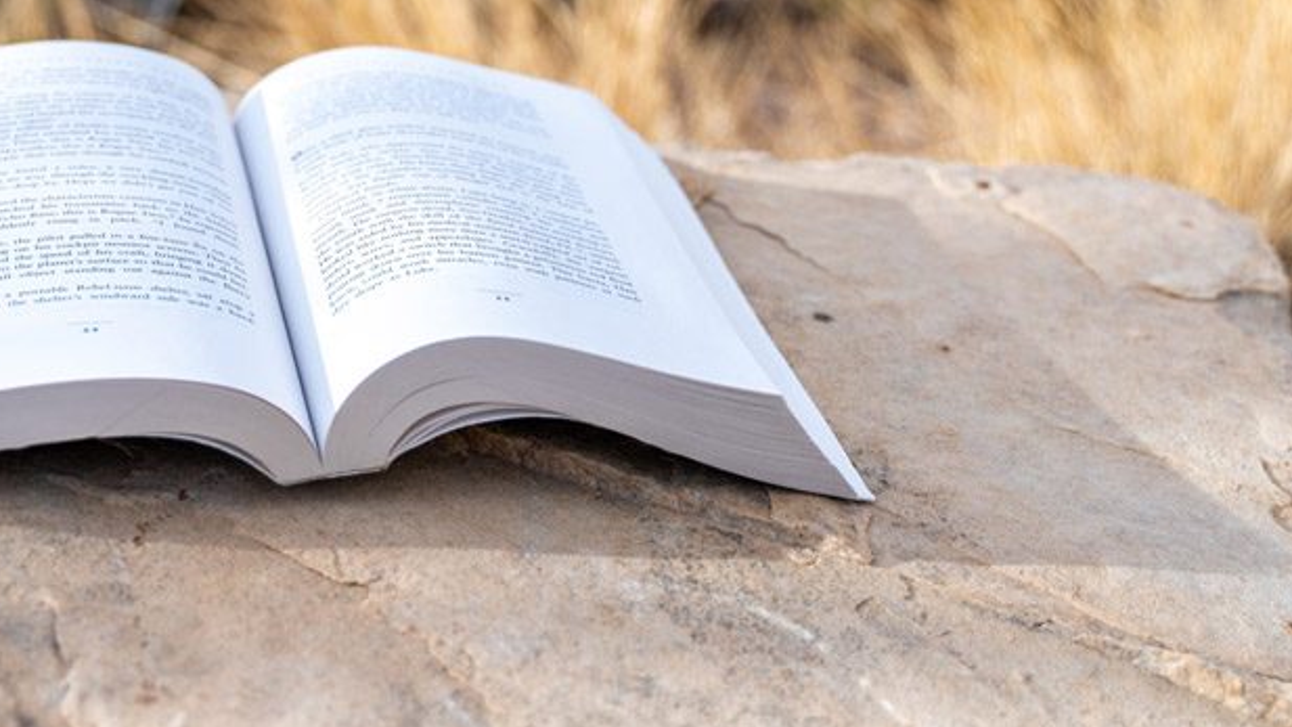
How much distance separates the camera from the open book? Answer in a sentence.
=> Seen from the camera, the open book lies at a depth of 70.1 centimetres.
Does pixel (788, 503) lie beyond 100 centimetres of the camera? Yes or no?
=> no
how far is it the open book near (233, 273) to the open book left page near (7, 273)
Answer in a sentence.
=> The distance of the open book near (233, 273) from the open book left page near (7, 273) is about 5.6 centimetres.
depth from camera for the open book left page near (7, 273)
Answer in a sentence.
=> The open book left page near (7, 273) lies at roughly 68.7 centimetres from the camera.
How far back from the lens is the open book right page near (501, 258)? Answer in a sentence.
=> The distance from the camera to the open book right page near (501, 258) is 70.1 centimetres.
